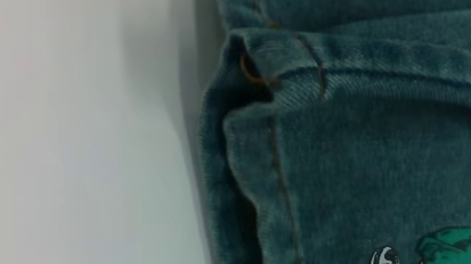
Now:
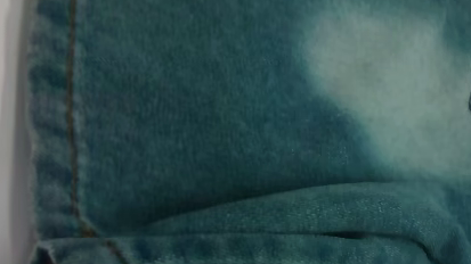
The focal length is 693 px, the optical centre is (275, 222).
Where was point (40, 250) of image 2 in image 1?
[234, 38]
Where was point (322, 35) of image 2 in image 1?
out of view
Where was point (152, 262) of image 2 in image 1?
[342, 60]
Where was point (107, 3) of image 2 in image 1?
out of view
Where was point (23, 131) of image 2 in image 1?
out of view
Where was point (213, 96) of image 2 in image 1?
out of view
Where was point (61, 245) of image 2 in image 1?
[255, 33]
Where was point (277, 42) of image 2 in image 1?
out of view
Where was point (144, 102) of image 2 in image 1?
out of view
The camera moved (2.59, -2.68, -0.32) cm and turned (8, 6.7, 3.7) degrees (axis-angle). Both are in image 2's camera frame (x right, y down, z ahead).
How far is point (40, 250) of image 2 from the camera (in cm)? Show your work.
Match in image 1: (234, 38)
Lens distortion: small
Corrected for the turn = (234, 38) rotated by (-8, -6.7, -3.7) degrees = (145, 142)
Parallax in y = 142 - 250 = -108 px
Pixels from centre = 142 - 222 = -80 px
Depth = (focal length * move down - pixels from centre * move ahead) / parallax = (693 * (-2.68) - (-80) * (-0.32)) / (-108) = (-1857.24 - 25.6) / (-108) = -1882.84 / (-108) = 17.4 cm
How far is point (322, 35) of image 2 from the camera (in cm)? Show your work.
Match in image 1: out of view, so can't triangulate
Estimated depth ≈ 30.6 cm
